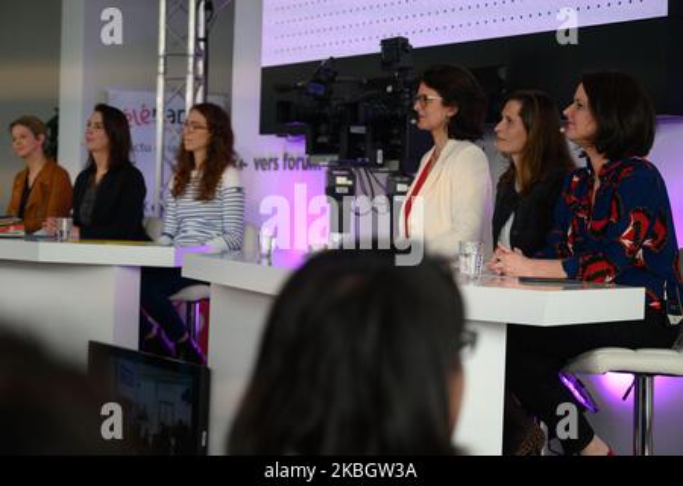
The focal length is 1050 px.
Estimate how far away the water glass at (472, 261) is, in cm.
268.0
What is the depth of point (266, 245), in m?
3.342
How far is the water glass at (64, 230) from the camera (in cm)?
428.9
